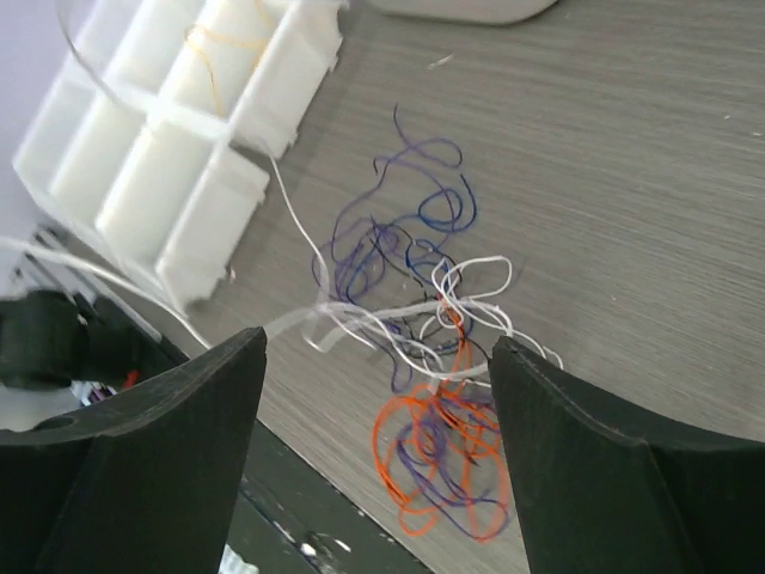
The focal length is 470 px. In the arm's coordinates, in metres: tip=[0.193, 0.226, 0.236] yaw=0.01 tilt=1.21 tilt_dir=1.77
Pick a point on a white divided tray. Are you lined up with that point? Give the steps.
White divided tray: at (139, 172)
Where the gripper would land if it went straight down: (520, 390)
Gap right in the picture ≈ -0.351 m
Gap up in the picture ≈ 0.225 m
Picture right, in the arm's axes = (cos(yaw), sin(yaw)) = (cos(0.01), sin(0.01)) = (1.000, 0.010)
Picture up, in the arm's axes = (-sin(yaw), cos(yaw)) = (-0.010, 1.000)
Move = gap right × picture right + gap up × picture up = -0.351 × (1.000, 0.010) + 0.225 × (-0.010, 1.000) = (-0.353, 0.221) m
New position = tip + move = (0.193, 0.226) + (-0.353, 0.221) = (-0.160, 0.447) m
Length of the move = √((-0.353)² + 0.221²) = 0.416 m
Lined up (within 0.02 m)? 0.416 ≥ 0.02, so no
